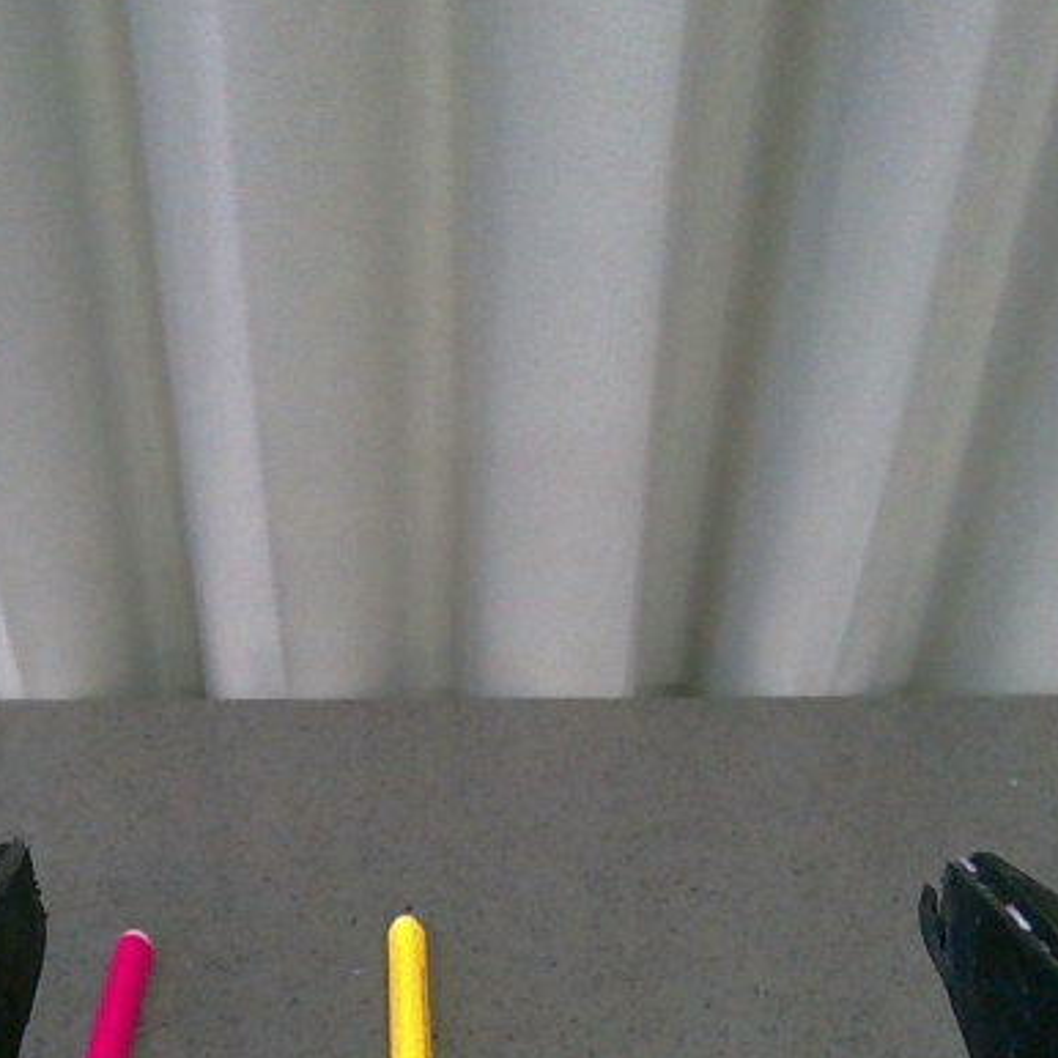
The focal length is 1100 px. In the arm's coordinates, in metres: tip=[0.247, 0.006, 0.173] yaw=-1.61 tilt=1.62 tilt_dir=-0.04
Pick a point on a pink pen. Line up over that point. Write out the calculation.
Pink pen: at (121, 1001)
Where the gripper would land: below the picture
Error right in the picture: about -0.119 m
Error up in the picture: about 0.240 m
Picture right, in the arm's axes = (cos(yaw), sin(yaw)) = (cos(-1.61), sin(-1.61)) = (-0.039, -0.999)
Picture up, in the arm's axes = (-sin(yaw), cos(yaw)) = (0.999, -0.039)
Move = error right * picture right + error up * picture up = -0.119 * (-0.039, -0.999) + 0.240 * (0.999, -0.039) = (0.244, 0.110) m
Target = tip + move = (0.247, 0.006) + (0.244, 0.110) = (0.491, 0.116) m
Distance to move = sqrt(0.244^2 + 0.110^2) = 0.268 m
Lined up before moving (within 0.02 m)? 0.268 >= 0.02, so no
